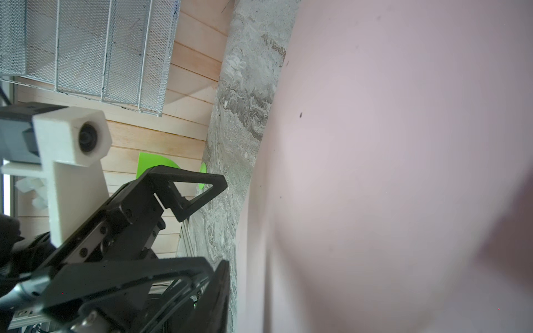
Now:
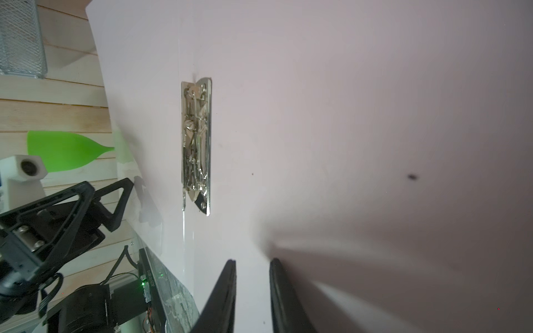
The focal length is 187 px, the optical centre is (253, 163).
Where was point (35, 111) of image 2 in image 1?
[140, 134]
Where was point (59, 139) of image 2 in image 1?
[157, 162]
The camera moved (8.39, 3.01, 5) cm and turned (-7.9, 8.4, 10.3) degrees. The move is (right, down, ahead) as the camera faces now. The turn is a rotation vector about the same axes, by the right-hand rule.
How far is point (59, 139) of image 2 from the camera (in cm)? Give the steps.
Match in image 1: (157, 162)
Lens distortion: small
With the camera's turn undone = (157, 162) rotated by (7.9, -8.4, -10.3) degrees = (118, 156)
Shift in x = 118 - 59 = 59 px
Pixels from centre = 118 - 253 = -135 px
Depth = (focal length * move right - pixels from centre * move ahead) / shift = (187 * 8.39 - (-135) * 5) / 59 = (1568.93 - (-675)) / 59 = 2243.93 / 59 = 38.0 cm
